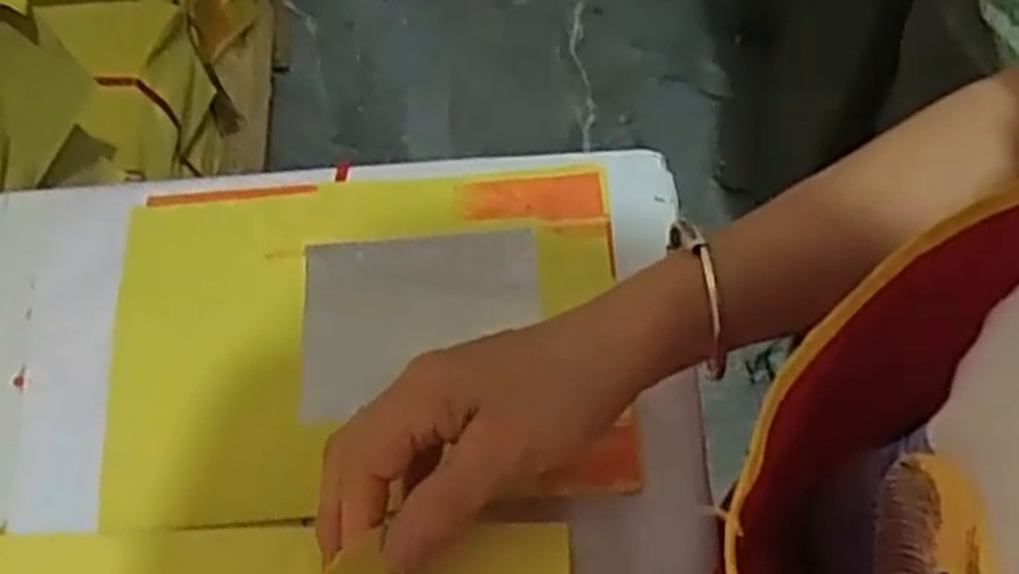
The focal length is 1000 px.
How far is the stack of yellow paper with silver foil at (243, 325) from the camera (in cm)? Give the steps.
Opposite edges: (117, 312), (612, 279)
Real size ≈ 22.2 cm
Apparent size = √((612 - 117)² + (312 - 279)²) = 496 px
Depth = focal length · real size / apparent size = 1000 · 22.2 / 496 = 44.8 cm
